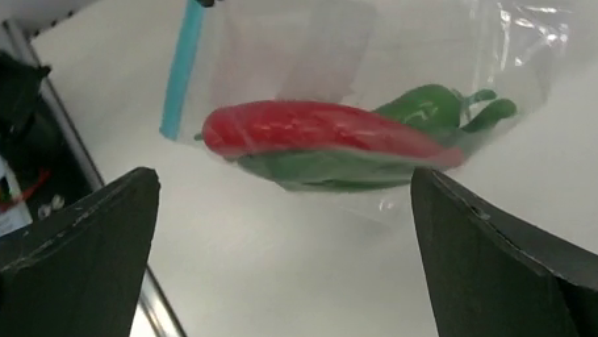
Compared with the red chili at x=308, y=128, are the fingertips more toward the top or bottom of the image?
bottom
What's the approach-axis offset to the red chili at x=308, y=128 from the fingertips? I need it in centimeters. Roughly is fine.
9 cm
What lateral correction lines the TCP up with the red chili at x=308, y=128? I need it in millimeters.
right by 11 mm
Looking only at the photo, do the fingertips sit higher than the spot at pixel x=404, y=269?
yes
